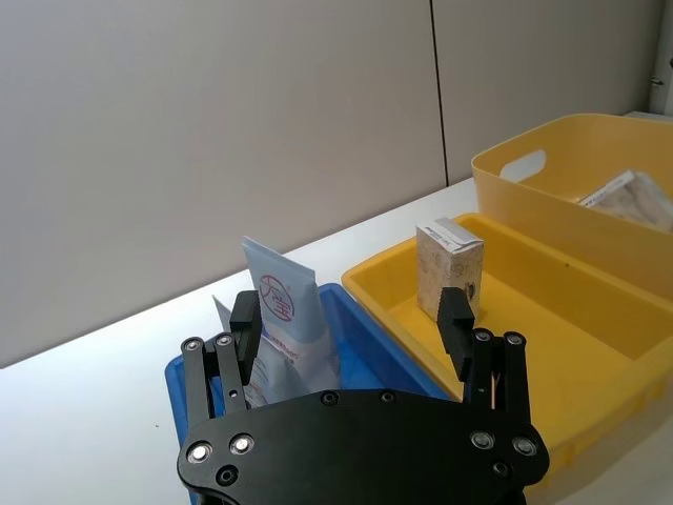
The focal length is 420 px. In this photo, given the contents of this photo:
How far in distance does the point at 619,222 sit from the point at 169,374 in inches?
15.26

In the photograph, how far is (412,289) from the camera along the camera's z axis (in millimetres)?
473

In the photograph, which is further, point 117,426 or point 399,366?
point 117,426

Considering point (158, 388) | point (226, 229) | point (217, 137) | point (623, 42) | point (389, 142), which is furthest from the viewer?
point (623, 42)

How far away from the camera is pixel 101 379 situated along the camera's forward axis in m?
0.44

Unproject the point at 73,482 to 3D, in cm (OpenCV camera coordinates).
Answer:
(-22.6, 19.6, 35.2)

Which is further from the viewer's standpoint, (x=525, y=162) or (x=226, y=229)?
(x=525, y=162)

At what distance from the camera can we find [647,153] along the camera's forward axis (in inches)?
18.35

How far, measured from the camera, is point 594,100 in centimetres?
72.2

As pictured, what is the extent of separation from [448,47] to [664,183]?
0.32 metres

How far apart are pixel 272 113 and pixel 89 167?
21.8cm

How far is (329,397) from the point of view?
0.12 m

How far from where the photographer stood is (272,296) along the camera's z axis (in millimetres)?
282

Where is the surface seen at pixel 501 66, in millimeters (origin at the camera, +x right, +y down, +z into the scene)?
(249, -281, 618)

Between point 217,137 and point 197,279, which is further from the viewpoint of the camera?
point 197,279

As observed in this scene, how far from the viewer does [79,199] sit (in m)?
0.46

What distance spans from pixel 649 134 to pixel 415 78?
0.29m

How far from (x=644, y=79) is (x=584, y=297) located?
0.62m

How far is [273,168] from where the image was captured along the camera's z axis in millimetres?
547

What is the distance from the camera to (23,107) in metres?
0.41

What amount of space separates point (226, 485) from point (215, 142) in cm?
45.8

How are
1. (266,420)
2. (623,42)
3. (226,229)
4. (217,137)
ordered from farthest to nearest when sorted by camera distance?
(623,42), (226,229), (217,137), (266,420)

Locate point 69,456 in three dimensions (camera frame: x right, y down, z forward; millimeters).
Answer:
(-241, 184, 372)
